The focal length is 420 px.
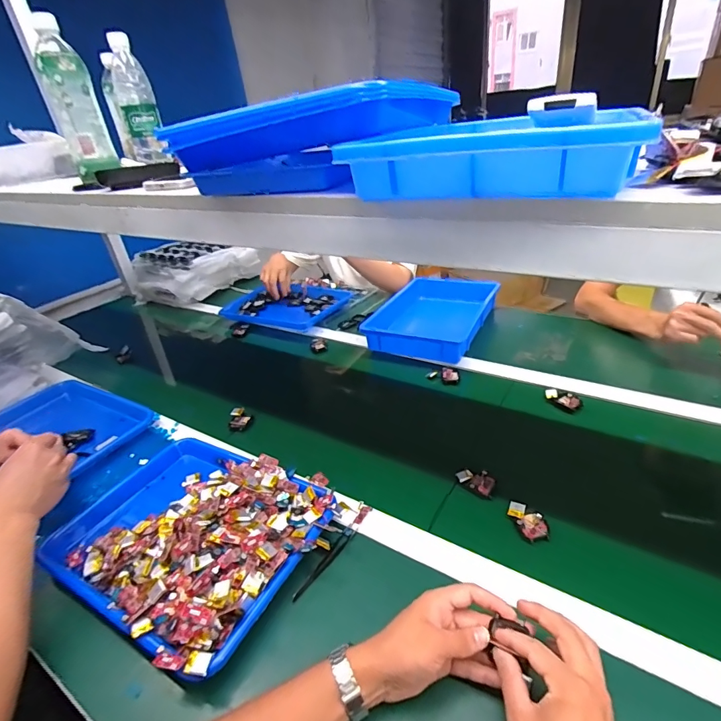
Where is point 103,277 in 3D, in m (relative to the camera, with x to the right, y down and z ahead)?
(-1.127, -0.369, 1.920)

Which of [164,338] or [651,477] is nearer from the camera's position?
[651,477]

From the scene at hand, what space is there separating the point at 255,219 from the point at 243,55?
85.97 inches

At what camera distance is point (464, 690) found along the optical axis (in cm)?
39.2

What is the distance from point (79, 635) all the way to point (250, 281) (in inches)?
45.91

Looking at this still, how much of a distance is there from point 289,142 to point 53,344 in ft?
3.003

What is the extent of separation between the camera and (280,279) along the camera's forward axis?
1.185 m

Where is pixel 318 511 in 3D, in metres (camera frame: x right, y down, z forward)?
(-0.053, 0.196, 0.551)

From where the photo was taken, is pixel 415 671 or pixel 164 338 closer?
pixel 415 671

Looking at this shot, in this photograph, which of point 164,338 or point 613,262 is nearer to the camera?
point 613,262

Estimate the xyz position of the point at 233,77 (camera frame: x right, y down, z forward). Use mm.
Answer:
(-646, -1456, 2196)

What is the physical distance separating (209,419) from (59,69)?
0.857 m

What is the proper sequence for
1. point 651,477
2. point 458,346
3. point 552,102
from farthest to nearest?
1. point 651,477
2. point 458,346
3. point 552,102

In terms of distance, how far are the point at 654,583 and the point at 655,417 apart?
30.3 cm

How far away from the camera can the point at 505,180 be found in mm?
289

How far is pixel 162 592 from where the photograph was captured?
1.540ft

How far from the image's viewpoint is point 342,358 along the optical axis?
1071 millimetres

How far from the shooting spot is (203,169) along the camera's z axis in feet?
1.457

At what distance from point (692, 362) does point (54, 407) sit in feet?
4.624

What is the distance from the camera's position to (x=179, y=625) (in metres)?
0.440

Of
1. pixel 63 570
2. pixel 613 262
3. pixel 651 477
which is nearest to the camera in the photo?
pixel 613 262

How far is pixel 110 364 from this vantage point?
107.3 cm

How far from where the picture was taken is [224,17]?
204.8 cm
